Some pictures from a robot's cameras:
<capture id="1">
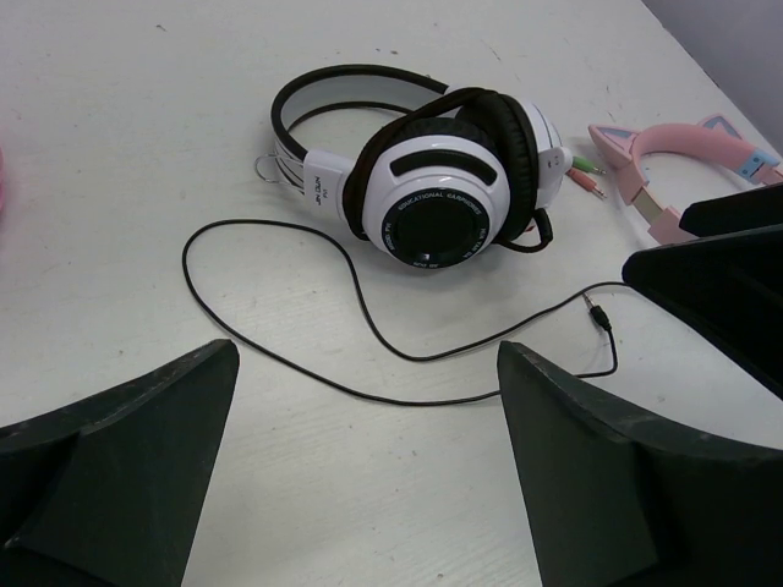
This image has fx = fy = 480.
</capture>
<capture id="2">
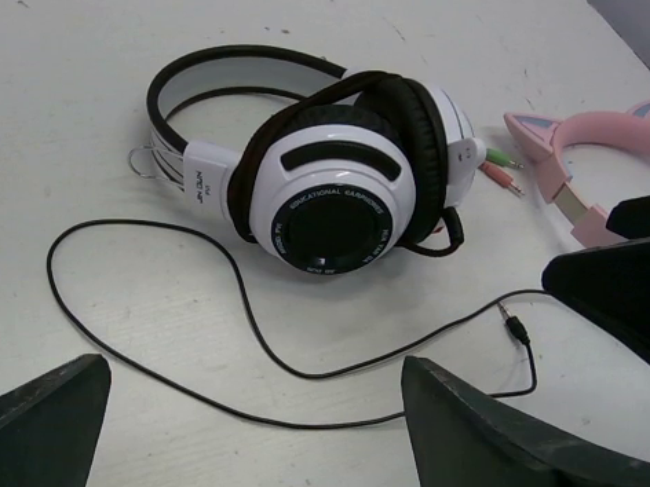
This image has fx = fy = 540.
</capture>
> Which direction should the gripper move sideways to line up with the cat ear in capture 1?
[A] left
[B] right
B
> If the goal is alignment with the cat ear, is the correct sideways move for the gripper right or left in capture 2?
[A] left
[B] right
B
